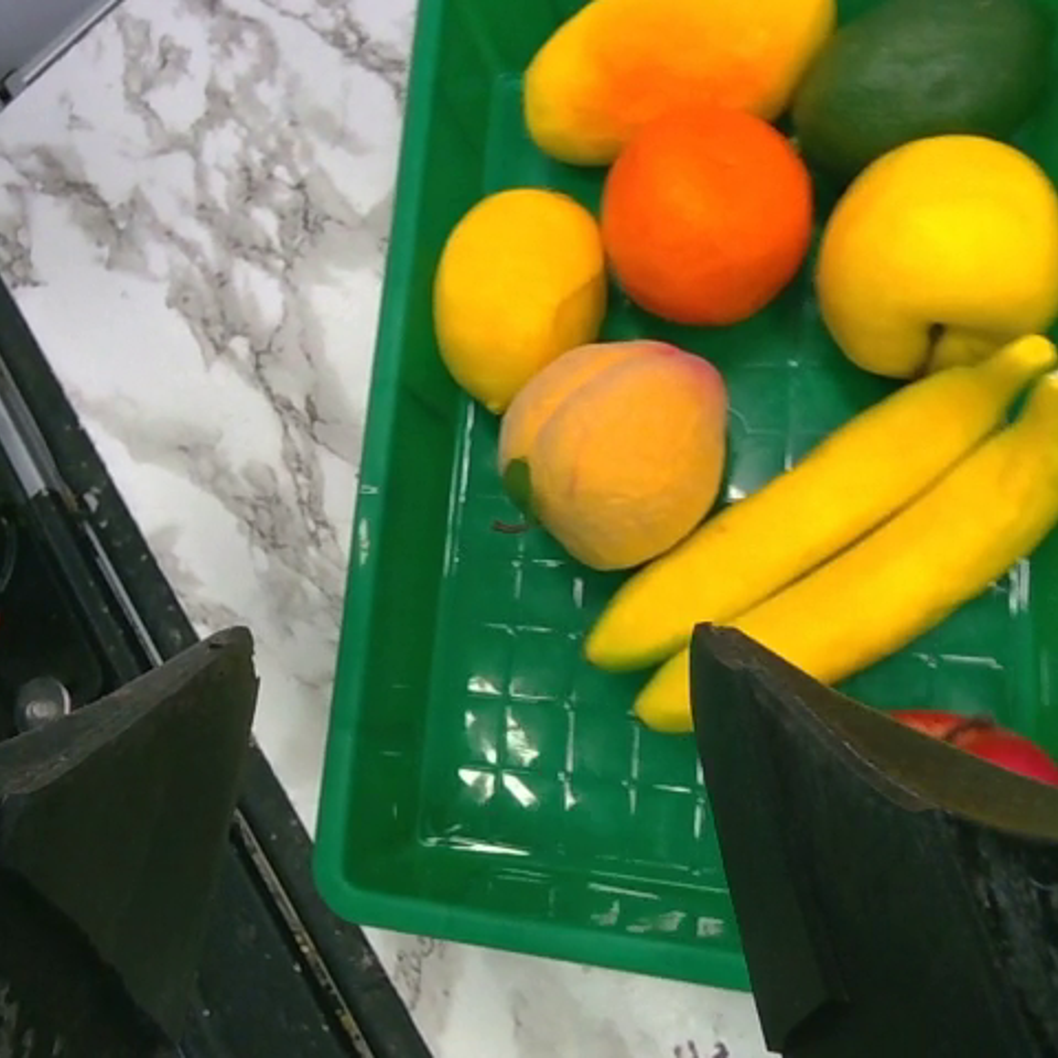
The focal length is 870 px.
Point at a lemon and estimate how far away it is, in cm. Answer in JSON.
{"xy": [519, 281], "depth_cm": 30.8}
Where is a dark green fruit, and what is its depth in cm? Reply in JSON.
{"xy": [922, 67], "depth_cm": 28.3}
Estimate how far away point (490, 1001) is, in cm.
32.6
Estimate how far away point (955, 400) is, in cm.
27.1
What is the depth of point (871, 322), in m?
0.28
